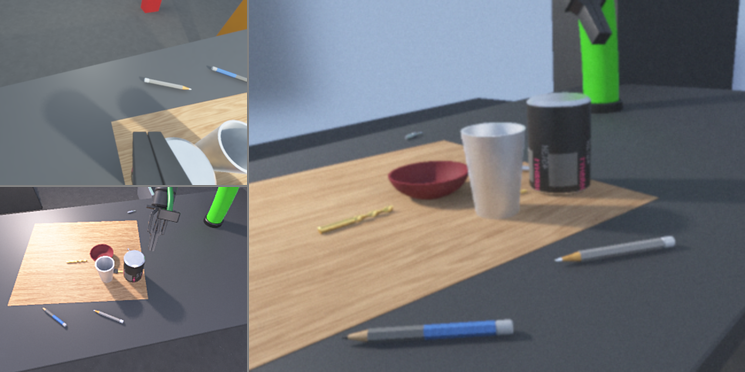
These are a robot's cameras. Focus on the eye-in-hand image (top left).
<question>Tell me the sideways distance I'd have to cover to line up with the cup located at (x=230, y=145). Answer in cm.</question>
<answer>15.9 cm to the right, more or less.</answer>
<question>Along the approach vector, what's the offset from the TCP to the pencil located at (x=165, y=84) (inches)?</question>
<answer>About 9.5 in, forward only.</answer>
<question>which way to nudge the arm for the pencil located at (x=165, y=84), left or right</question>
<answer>Should be right.</answer>
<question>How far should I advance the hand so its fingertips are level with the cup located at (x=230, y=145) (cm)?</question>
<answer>12.1 cm forward.</answer>
